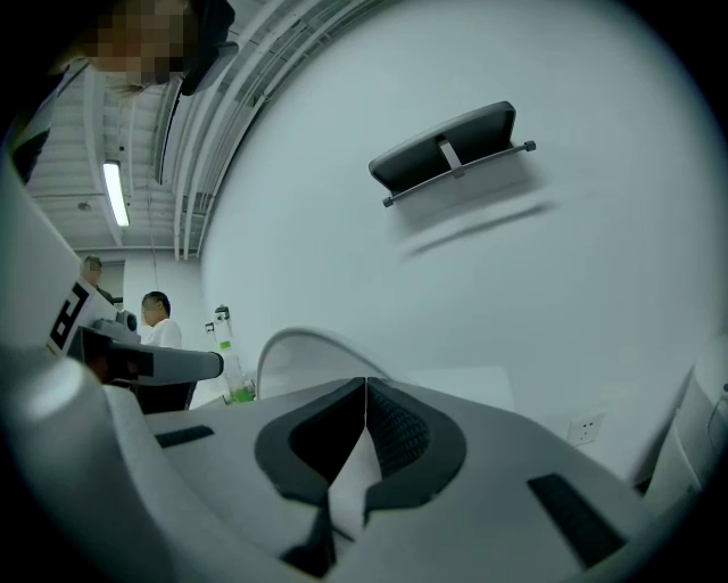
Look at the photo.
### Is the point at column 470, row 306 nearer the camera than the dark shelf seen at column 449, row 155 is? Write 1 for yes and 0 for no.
0

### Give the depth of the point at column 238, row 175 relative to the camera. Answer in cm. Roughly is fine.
Approx. 108 cm.

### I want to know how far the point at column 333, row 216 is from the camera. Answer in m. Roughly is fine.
Approx. 0.47 m.

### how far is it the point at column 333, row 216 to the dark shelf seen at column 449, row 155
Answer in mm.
Approx. 338 mm.

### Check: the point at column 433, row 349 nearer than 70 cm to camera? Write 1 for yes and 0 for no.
1

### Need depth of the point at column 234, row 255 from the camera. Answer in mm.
Approx. 1047 mm.

